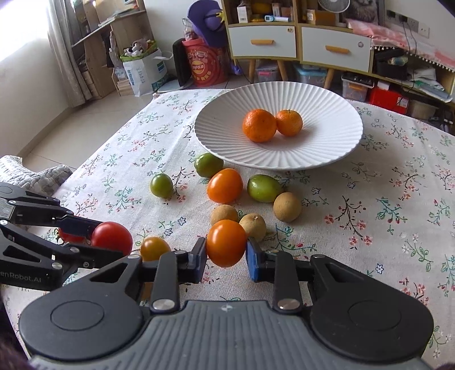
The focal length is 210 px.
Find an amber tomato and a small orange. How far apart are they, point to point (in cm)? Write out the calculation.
Amber tomato: pixel (226, 238), depth ≈ 13.1 cm
Small orange: pixel (259, 123), depth ≈ 23.5 cm
Offset in the image plane ≈ 11.6 cm
Depth offset = 23.5 - 13.1 = 10.4 cm
Distance = √(offset in the image plane² + depth offset²) = √(11.6² + 10.4²) = 15.6 cm
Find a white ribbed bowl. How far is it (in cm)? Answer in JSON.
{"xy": [332, 130], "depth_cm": 22.5}
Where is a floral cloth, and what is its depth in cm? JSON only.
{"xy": [378, 210], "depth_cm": 17.6}
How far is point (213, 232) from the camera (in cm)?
13.7
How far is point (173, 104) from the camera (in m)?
0.41
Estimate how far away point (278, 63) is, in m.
0.98
